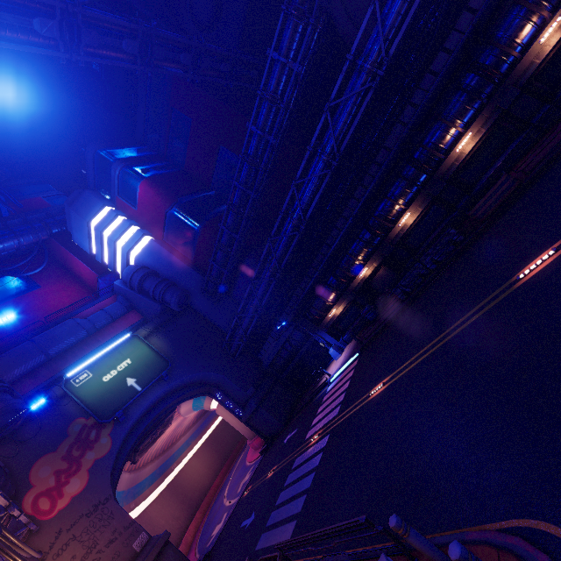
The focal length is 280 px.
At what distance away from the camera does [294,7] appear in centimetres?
1817

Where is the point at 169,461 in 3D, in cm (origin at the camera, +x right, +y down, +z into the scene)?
(-1952, 3186, 4938)

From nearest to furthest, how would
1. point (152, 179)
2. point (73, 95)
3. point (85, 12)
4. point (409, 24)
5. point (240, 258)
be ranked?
point (409, 24) → point (85, 12) → point (240, 258) → point (152, 179) → point (73, 95)

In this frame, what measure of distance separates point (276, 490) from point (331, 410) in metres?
6.01

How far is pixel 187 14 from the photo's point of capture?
30203 millimetres

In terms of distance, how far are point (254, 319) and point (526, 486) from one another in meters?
24.5

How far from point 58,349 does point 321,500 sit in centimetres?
2964

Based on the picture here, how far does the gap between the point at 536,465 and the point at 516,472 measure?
1.26 feet

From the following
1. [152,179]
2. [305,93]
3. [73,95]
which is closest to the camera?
[152,179]

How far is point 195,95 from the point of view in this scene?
114 feet

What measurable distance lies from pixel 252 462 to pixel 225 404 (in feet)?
28.3

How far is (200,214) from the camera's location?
115 feet

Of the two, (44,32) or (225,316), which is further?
(225,316)

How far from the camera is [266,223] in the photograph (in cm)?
3828

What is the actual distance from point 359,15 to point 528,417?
28981 millimetres

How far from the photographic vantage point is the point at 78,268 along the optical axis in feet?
141

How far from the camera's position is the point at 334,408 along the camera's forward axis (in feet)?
57.2

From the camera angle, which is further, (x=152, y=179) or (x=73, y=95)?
(x=73, y=95)

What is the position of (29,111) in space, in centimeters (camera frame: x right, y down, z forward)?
(-4656, -3128, 5200)

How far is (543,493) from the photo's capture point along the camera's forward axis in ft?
14.2

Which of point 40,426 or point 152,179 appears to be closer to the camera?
point 40,426

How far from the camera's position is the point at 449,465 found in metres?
6.36

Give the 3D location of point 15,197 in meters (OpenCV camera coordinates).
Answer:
(-43.25, -13.51, 45.75)
